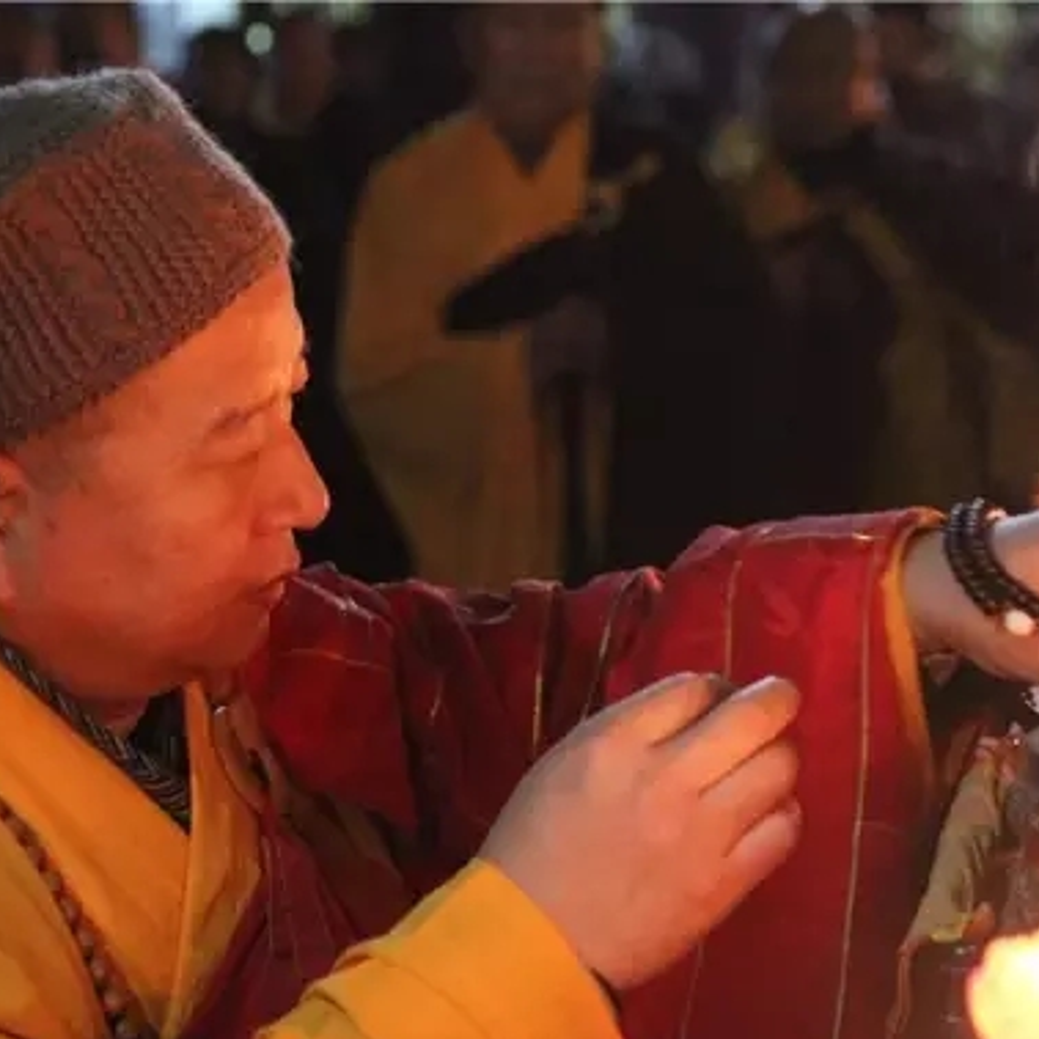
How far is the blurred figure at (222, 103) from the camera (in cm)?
514.5
